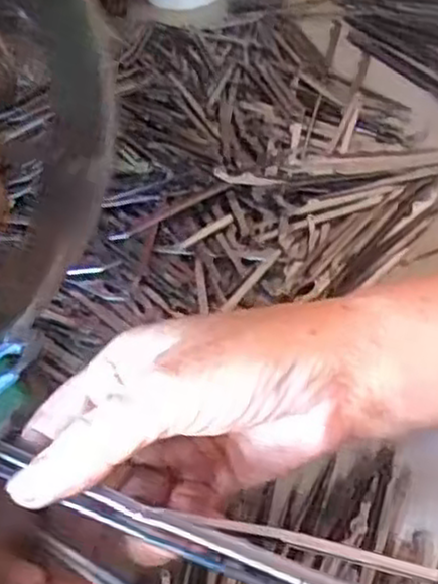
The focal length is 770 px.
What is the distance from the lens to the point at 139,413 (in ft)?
0.81

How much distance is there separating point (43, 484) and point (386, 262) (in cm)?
20.9

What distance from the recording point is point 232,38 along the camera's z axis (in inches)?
21.21

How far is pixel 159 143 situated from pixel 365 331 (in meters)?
0.23

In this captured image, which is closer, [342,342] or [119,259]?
[342,342]

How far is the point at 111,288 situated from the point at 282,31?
0.873 ft

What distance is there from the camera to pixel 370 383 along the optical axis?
0.867ft

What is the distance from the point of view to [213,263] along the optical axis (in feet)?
1.28

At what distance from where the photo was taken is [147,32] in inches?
22.03

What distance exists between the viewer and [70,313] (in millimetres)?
382

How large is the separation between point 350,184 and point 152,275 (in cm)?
11.9

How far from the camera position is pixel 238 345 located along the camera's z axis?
0.25 meters

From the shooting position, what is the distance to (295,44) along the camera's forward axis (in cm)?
53.8

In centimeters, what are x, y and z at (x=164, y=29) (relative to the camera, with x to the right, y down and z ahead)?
(-3.9, -19.2, 56.3)

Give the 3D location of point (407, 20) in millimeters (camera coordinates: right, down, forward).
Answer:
(134, -194, 530)

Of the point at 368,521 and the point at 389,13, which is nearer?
the point at 368,521

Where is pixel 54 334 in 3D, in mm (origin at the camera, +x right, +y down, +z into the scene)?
(-77, 20, 373)

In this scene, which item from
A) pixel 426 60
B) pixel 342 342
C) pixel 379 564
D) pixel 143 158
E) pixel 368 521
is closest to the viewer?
pixel 379 564

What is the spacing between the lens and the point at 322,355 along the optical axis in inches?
10.00

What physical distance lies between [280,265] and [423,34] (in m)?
0.24

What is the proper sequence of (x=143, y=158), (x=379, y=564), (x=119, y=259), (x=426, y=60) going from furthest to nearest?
(x=426, y=60)
(x=143, y=158)
(x=119, y=259)
(x=379, y=564)

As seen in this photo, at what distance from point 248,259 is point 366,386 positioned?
14.0 cm

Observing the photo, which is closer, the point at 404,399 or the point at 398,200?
the point at 404,399
